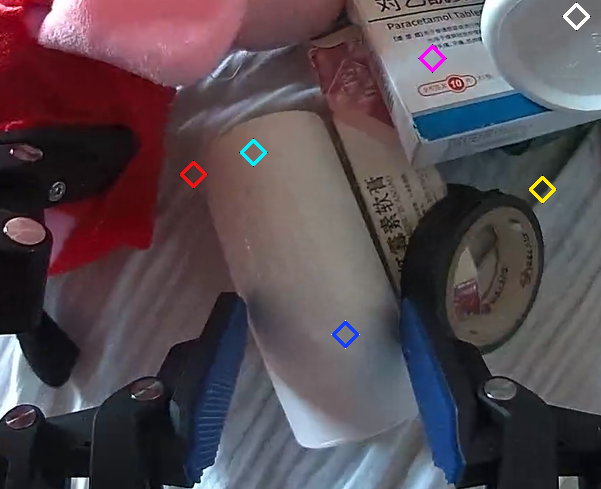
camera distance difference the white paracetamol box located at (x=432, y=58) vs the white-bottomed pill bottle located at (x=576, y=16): 4 cm
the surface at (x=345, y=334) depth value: 12 cm
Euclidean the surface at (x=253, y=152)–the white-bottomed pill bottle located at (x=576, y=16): 10 cm
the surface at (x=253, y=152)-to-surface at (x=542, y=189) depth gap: 3 cm
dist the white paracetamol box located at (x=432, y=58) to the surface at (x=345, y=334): 8 cm
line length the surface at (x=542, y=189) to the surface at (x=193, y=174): 14 cm
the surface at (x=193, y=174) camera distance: 16 cm
